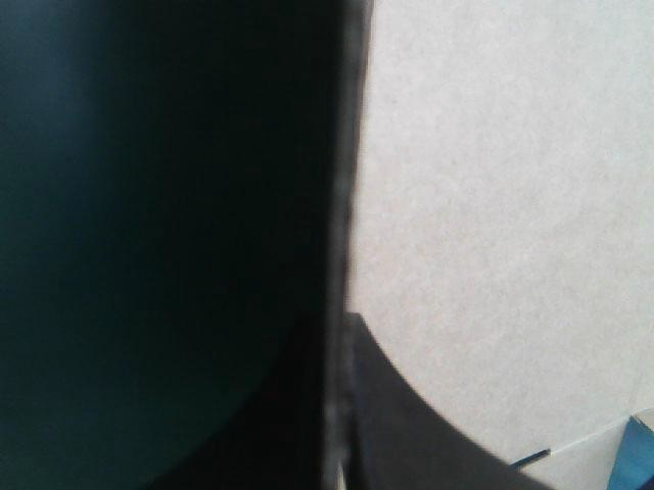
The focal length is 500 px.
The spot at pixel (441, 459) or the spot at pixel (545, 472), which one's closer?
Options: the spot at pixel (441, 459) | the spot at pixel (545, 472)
the spot at pixel (441, 459)
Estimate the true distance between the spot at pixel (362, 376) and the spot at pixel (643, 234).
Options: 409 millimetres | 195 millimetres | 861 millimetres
195 millimetres
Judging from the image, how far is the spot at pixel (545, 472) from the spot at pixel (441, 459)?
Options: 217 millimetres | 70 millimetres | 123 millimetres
217 millimetres
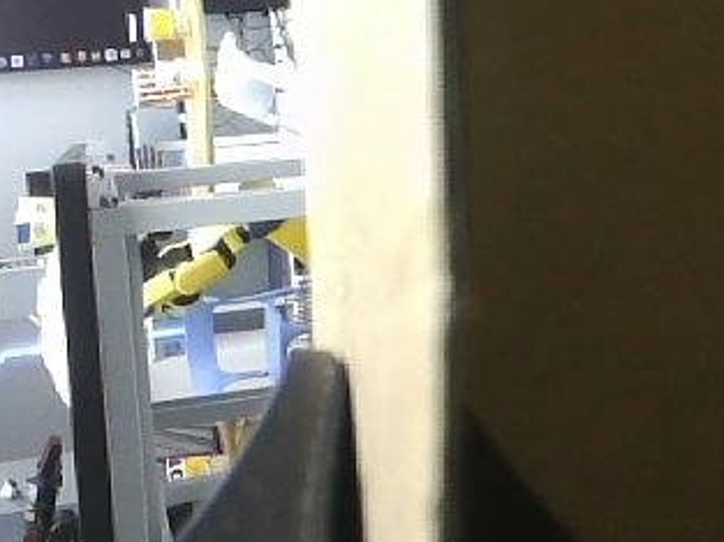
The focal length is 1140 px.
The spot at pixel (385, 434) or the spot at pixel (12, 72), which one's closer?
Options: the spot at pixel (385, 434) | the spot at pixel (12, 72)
the spot at pixel (385, 434)
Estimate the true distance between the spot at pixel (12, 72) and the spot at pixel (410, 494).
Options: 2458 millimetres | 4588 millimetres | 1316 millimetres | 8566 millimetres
4588 millimetres
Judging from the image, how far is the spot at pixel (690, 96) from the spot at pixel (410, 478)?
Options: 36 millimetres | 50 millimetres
36 millimetres
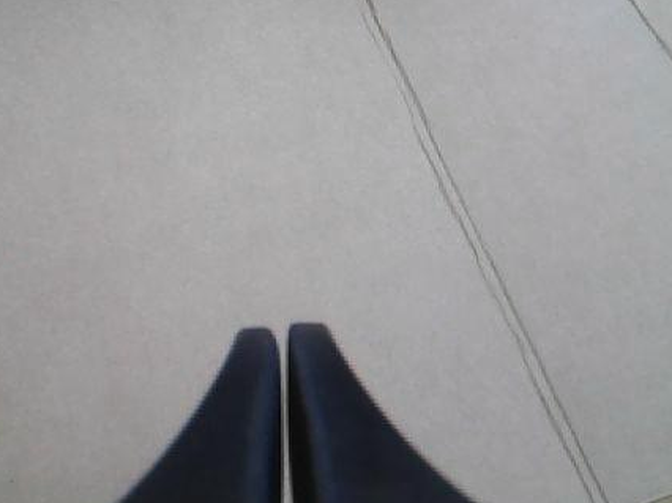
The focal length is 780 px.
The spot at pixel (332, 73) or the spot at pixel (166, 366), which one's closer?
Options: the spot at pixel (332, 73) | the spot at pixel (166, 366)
the spot at pixel (166, 366)
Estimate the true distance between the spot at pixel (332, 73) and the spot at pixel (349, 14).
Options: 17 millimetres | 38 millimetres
38 millimetres
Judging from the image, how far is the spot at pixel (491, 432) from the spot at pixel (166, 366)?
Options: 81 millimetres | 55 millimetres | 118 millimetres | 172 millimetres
118 millimetres
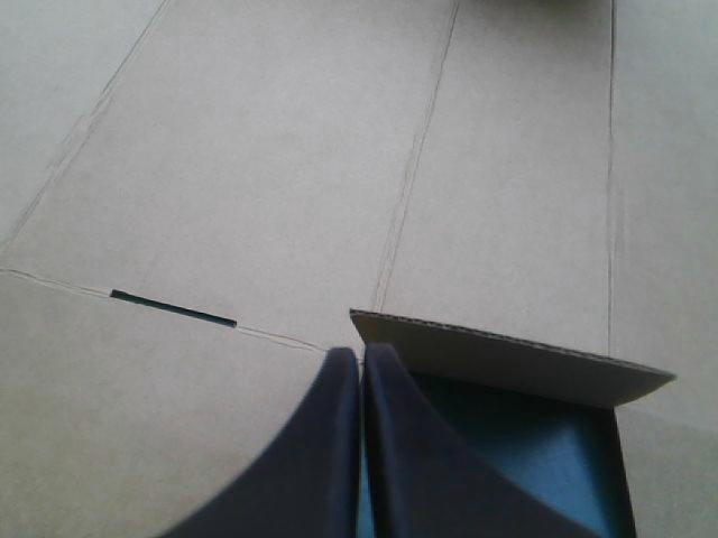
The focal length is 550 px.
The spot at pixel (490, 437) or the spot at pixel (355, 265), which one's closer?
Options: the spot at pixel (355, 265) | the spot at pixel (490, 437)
the spot at pixel (490, 437)
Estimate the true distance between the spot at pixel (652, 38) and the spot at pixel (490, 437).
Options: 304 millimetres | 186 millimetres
304 millimetres
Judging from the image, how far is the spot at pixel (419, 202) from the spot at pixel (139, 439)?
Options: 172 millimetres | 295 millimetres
172 millimetres
